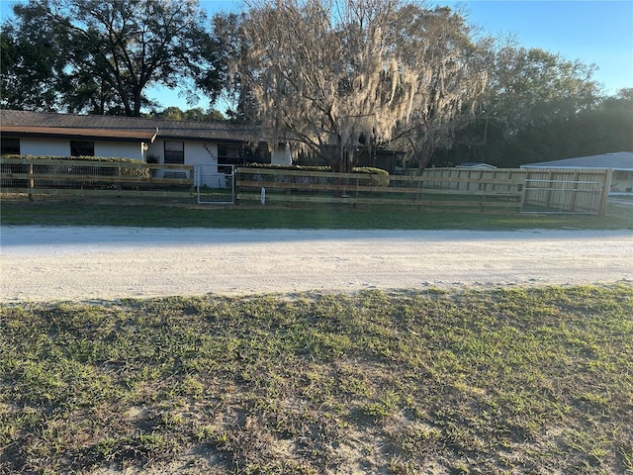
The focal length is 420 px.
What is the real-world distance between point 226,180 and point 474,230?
14678 millimetres

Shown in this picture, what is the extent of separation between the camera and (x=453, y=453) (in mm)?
2428

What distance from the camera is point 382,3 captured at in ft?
46.9

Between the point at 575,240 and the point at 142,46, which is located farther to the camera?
the point at 142,46

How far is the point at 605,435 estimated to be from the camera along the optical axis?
2.64m

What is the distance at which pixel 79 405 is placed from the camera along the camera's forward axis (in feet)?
8.79

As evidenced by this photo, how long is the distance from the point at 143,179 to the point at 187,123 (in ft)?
46.7

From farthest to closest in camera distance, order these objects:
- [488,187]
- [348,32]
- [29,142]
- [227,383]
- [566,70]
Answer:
[566,70]
[488,187]
[29,142]
[348,32]
[227,383]

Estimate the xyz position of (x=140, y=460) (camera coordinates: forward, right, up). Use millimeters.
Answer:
(2268, -938, -1192)

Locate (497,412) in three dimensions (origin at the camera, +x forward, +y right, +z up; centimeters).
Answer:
(281, 120, -116)

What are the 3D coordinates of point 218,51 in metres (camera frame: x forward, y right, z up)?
(28.41, -6.59, 12.41)

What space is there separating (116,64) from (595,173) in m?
33.2

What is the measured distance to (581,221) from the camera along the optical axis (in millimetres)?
13797

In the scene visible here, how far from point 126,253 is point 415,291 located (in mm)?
4380

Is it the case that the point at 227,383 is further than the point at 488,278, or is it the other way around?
the point at 488,278

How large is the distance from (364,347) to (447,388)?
0.79 meters

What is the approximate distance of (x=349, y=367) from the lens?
330 cm

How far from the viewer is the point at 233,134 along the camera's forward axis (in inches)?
944

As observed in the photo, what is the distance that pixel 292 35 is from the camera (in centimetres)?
1421

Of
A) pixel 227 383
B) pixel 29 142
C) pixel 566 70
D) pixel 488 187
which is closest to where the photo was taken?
pixel 227 383

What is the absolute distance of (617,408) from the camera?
9.57 ft

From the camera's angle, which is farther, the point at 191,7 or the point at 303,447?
the point at 191,7

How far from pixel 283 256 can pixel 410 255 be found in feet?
7.16
